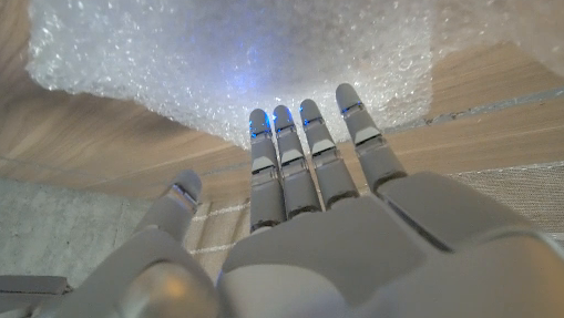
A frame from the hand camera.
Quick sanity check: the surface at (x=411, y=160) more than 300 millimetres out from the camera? yes
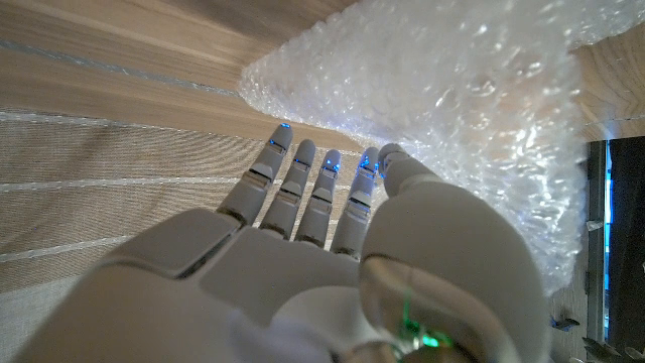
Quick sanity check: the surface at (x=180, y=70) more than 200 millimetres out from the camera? yes
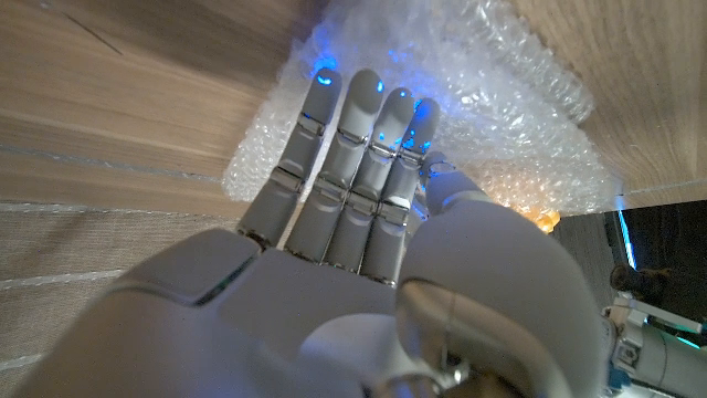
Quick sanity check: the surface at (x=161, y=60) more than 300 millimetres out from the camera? no
